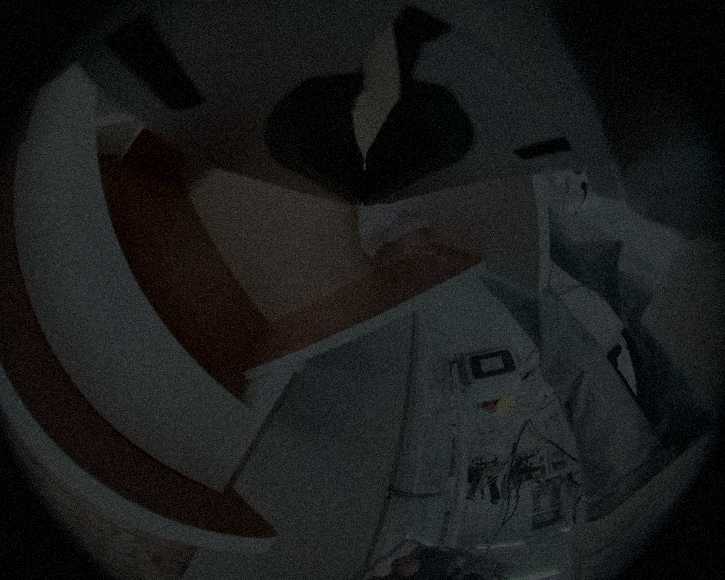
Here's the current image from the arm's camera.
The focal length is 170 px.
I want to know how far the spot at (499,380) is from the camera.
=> 56.8 centimetres.
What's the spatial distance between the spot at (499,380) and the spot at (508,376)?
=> 4.5 centimetres.
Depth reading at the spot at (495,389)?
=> 55.7 centimetres.
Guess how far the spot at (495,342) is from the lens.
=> 72.1 centimetres.
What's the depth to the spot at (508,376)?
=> 55.6 centimetres.
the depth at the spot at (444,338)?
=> 71.9 centimetres.
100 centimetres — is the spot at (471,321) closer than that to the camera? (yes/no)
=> Yes.
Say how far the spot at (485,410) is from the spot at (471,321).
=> 41.1 centimetres.
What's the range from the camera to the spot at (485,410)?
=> 55.2 centimetres.
